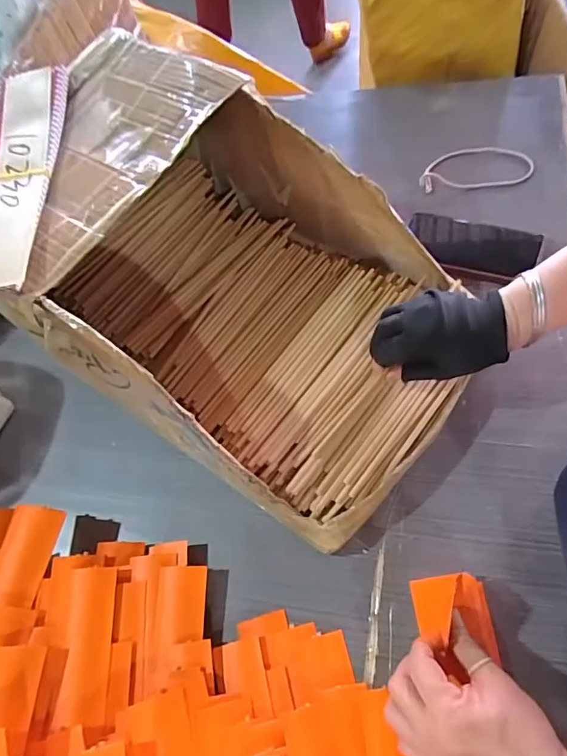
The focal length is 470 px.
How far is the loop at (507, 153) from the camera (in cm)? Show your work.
Opposite edges: (421, 174), (534, 164)
Real size ≈ 15.3 cm
Size in pixels = sqrt((534 - 421)^2 + (174 - 164)^2) = 113 px
Distance = focal length * real size / size in pixels = 470 * 15.3 / 113 = 63.6 cm
